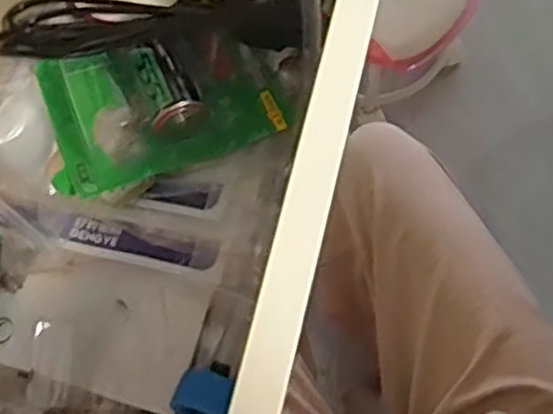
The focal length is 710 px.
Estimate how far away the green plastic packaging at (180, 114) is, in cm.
39.9
